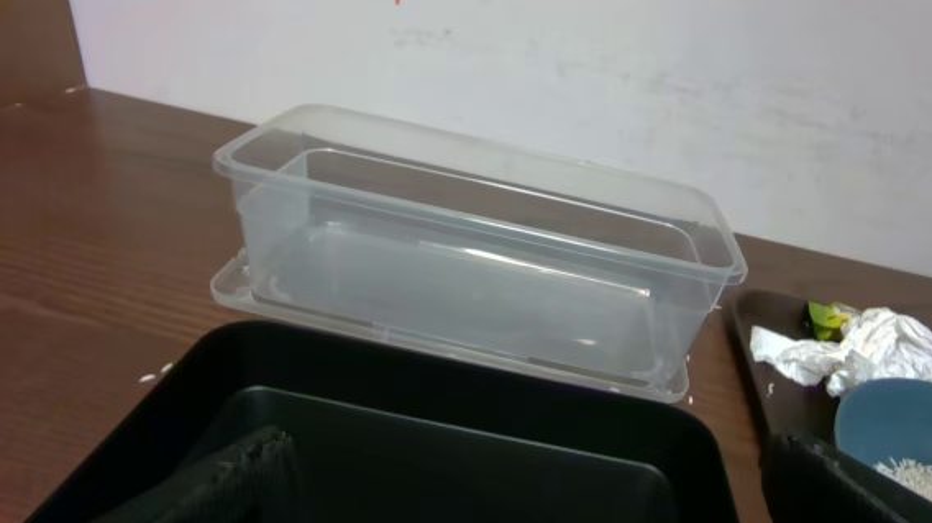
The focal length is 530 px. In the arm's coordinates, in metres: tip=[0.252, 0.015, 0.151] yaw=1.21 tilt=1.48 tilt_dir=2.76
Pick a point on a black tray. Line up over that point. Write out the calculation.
Black tray: pixel (471, 463)
Going straight down, the gripper lands: below the image
Error right in the image ~ 0.004 m
Error up in the image ~ 0.123 m
Image right, in the arm's axes = (cos(yaw), sin(yaw)) = (cos(1.21), sin(1.21)) = (0.353, 0.936)
Image up, in the arm's axes = (-sin(yaw), cos(yaw)) = (-0.936, 0.353)
Move = error right * image right + error up * image up = 0.004 * (0.353, 0.936) + 0.123 * (-0.936, 0.353) = (-0.114, 0.047) m
Target = tip + move = (0.252, 0.015) + (-0.114, 0.047) = (0.138, 0.062) m
Distance to move = sqrt((-0.114)**2 + 0.047**2) = 0.123 m
Lined up before moving (within 0.02 m)? 0.123 >= 0.02, so no
